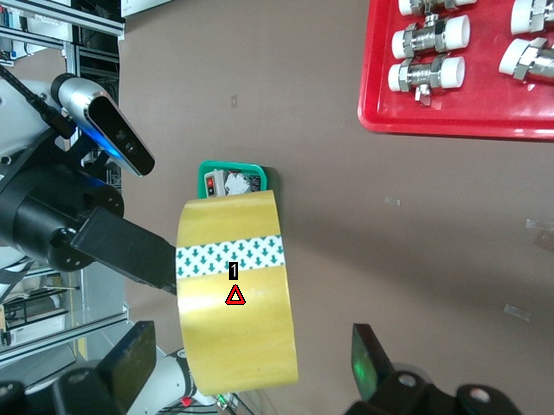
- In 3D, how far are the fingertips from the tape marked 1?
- 0.028 metres, roughly.
